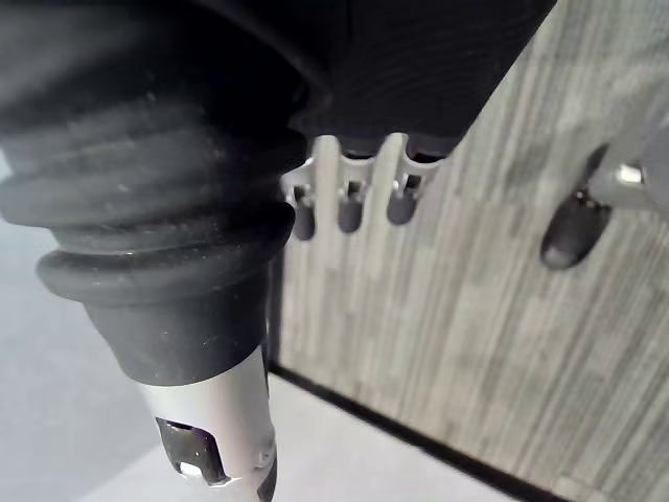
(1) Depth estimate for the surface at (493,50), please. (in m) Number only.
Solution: 0.061
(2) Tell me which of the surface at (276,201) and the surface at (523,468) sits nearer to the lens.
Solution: surface at (276,201)
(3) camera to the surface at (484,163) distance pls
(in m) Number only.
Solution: 0.523
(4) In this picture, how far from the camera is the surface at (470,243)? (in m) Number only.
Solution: 0.565
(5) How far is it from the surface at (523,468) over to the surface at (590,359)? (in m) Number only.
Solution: 0.271
